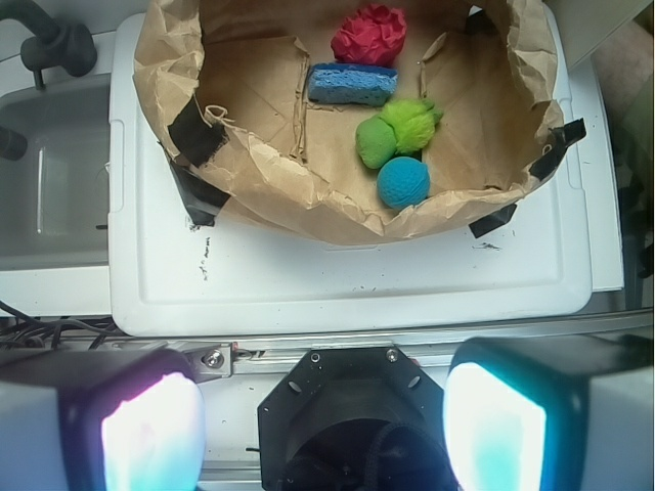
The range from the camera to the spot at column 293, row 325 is 281 millimeters.
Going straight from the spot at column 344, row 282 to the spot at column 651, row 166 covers 312 millimeters.
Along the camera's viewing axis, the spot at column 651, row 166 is 281 millimeters out.
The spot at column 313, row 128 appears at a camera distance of 287 millimeters.
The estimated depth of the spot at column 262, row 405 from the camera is 258 millimeters.
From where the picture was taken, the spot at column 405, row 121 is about 254 millimeters away.
